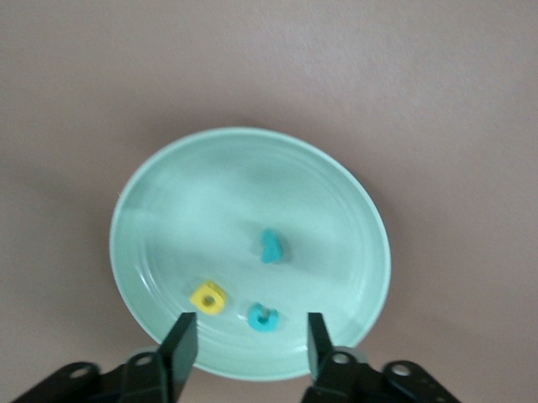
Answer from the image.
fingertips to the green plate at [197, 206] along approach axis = 3 in
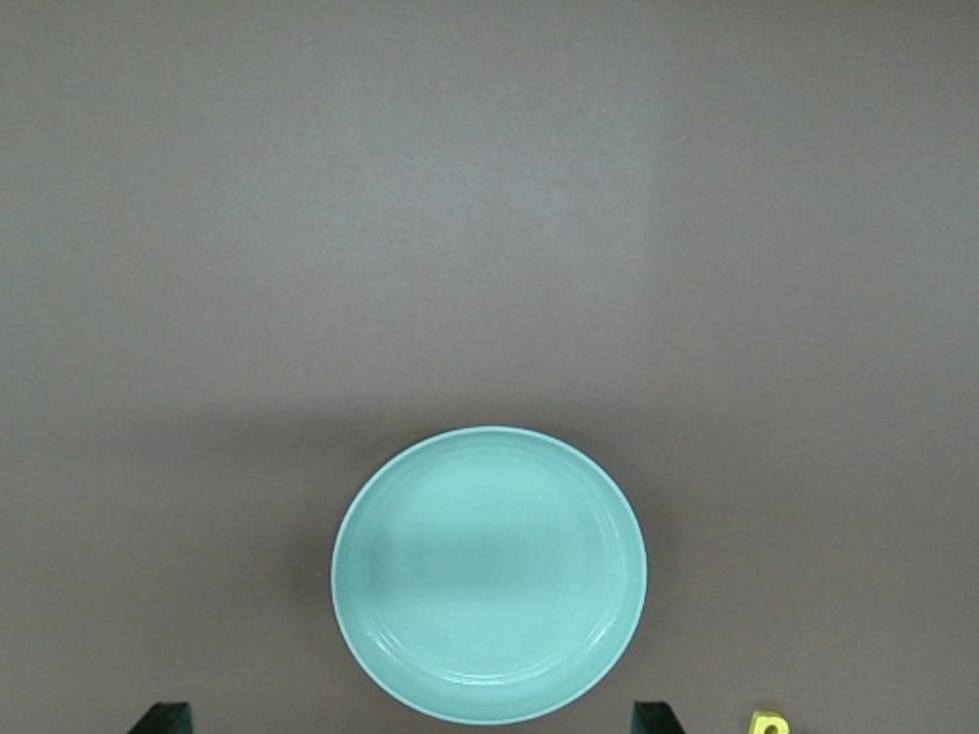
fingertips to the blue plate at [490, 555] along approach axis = 13 in
